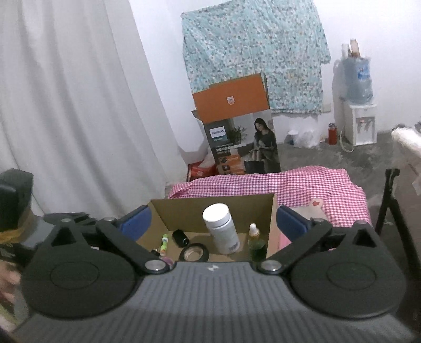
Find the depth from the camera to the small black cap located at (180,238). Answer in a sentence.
Its depth is about 18.5 inches.
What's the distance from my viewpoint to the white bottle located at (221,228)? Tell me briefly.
Estimated at 14.3 inches.
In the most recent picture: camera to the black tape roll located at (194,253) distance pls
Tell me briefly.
16.6 inches, roughly.
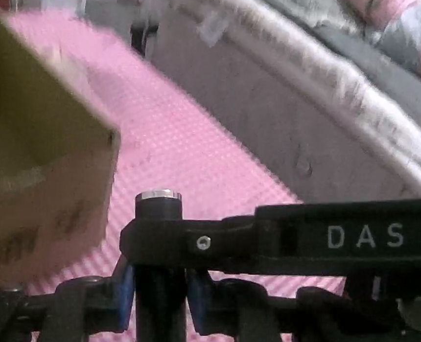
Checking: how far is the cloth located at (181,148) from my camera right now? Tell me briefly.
14.6 inches, roughly.
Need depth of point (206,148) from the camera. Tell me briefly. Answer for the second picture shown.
Approximately 15.1 inches.
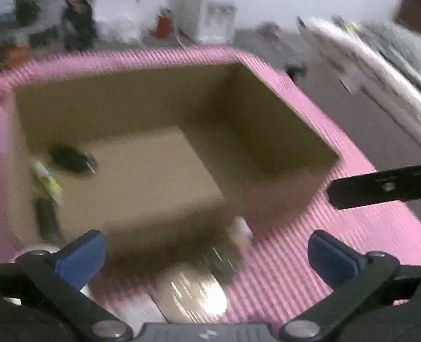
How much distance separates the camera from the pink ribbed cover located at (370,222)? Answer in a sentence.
It's 16.3 inches away.
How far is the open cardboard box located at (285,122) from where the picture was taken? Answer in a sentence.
The depth is 15.2 inches.
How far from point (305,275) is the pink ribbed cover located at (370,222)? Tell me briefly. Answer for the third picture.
~5.8 inches
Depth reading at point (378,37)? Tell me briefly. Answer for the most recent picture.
About 33.6 inches.
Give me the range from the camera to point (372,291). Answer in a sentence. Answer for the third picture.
It's about 2.9 inches away.
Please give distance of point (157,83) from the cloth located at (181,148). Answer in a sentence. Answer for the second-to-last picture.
The distance is about 4.8 inches.
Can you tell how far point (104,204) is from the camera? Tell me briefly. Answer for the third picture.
Roughly 14.2 inches from the viewpoint.
